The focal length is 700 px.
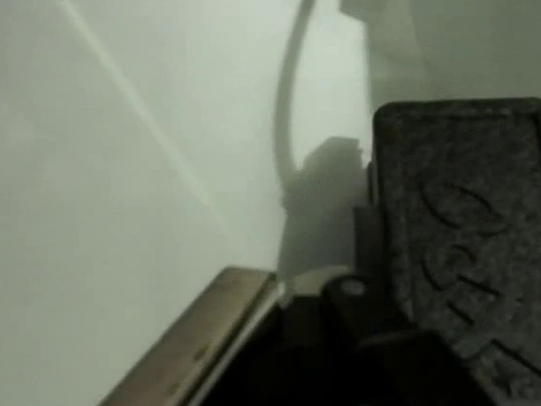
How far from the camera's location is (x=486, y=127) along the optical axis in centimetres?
16.7

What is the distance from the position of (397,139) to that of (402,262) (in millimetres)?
35

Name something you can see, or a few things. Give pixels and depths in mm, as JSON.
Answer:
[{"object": "dark felt block", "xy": [478, 187], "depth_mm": 157}]

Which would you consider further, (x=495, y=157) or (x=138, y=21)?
(x=138, y=21)

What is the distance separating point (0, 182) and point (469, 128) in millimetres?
160

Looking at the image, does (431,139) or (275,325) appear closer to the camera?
(275,325)

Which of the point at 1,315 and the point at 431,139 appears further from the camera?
the point at 1,315

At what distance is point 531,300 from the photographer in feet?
0.455

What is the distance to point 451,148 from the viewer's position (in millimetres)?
164

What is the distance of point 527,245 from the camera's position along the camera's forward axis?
14.7cm

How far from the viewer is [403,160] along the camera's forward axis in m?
0.164

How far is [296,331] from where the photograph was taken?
0.119 meters

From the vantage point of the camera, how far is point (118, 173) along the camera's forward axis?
0.251 meters

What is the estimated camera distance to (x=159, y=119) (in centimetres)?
25.8

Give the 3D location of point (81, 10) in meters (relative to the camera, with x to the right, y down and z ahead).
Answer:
(-0.069, -0.072, 0.271)

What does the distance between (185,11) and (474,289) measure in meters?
0.178

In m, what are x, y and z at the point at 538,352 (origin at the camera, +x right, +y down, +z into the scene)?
(0.052, 0.029, 0.132)

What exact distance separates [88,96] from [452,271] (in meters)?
0.163
